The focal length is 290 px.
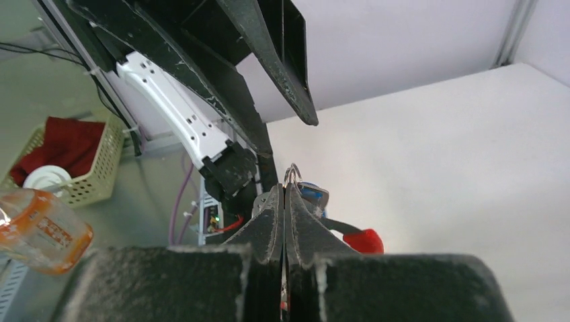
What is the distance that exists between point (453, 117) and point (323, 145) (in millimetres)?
302

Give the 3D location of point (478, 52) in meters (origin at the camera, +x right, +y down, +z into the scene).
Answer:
(0.526, -0.300, 0.791)

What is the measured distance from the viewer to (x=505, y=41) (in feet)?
2.544

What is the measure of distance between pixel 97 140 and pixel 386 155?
2.303ft

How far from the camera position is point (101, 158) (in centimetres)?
63.9

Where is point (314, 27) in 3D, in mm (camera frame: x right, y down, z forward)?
(63, -309, 668)

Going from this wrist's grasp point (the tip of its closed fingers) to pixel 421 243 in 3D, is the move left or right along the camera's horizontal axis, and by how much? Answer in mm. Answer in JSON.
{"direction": "right", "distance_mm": 217}

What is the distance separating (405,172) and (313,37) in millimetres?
376

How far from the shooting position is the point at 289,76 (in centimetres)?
14.8

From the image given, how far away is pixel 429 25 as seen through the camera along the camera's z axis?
28.06 inches

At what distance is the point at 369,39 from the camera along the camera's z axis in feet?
2.329

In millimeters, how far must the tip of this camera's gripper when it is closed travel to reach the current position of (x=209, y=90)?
67

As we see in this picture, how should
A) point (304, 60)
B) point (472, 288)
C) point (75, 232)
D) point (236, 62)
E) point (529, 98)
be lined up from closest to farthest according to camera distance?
point (472, 288) → point (304, 60) → point (236, 62) → point (75, 232) → point (529, 98)

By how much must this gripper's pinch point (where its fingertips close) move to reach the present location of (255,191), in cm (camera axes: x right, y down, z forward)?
(-5.9, 4.1, 39.8)

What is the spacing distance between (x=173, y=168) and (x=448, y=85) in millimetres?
715

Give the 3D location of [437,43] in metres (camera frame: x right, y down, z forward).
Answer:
(0.393, -0.308, 0.751)

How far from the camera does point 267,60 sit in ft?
0.465

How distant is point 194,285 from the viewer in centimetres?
3.1

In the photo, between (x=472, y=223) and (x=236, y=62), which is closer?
(x=236, y=62)

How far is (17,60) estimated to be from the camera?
24.73 inches

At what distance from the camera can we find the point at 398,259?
0.033 meters

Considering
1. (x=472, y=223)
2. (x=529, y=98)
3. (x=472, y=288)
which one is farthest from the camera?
(x=529, y=98)

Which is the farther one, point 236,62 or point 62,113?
point 62,113

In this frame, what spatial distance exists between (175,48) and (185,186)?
20.50 inches

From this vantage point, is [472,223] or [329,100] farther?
[329,100]

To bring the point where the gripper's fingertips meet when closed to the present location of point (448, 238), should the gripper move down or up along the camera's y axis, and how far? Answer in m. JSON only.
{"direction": "down", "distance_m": 0.108}

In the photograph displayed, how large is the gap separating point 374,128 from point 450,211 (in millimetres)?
253
